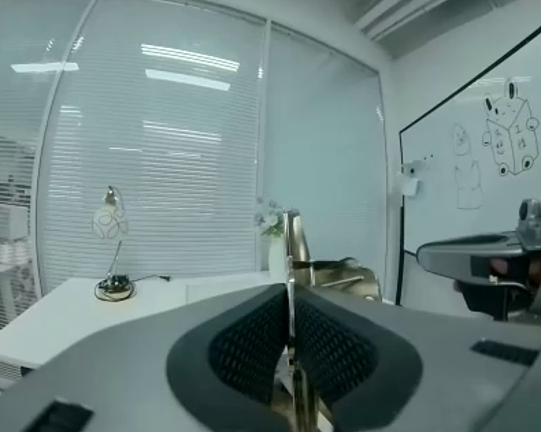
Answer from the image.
the surface at (351, 56)–the surface at (322, 149) distance: 0.887 metres
distant one of the surface at (119, 246), the surface at (351, 56): the surface at (351, 56)
distance camera to the surface at (119, 55): 0.728 metres
the surface at (407, 226) depth value: 1.268 metres
camera depth of the surface at (217, 253): 1.023 metres
direct distance the surface at (147, 280)–the surface at (119, 246): 0.195 metres
measured depth of the surface at (322, 149): 1.225 metres
the surface at (147, 280) depth estimate: 0.880 metres
